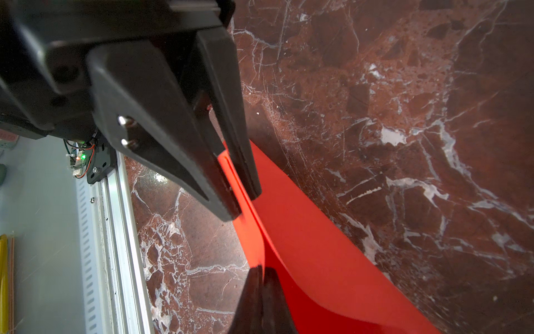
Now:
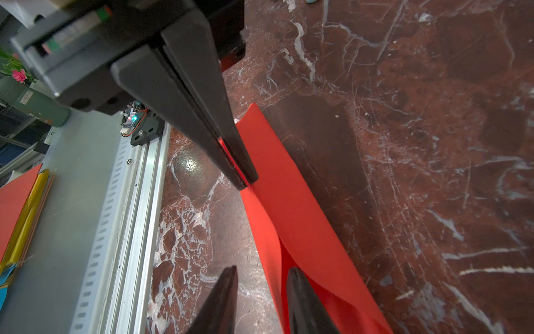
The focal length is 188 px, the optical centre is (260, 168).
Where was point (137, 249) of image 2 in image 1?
[127, 272]
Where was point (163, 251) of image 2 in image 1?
[151, 265]
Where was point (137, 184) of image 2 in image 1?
[107, 218]
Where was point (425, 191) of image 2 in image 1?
[322, 156]
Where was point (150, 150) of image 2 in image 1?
[110, 183]
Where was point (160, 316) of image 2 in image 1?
[163, 315]
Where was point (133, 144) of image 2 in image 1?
[90, 182]
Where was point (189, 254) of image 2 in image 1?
[173, 259]
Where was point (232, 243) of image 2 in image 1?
[204, 238]
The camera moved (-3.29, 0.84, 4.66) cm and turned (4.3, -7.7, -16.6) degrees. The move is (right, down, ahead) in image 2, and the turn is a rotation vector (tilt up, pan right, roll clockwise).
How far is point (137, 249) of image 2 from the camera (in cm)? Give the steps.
In image 1: (127, 272)
Lens distortion: small, but non-square pixels can throw off triangulation
Depth ≈ 24.1 cm
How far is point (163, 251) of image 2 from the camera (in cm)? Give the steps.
In image 1: (151, 265)
Lens distortion: small, but non-square pixels can throw off triangulation
Depth ≈ 22.1 cm
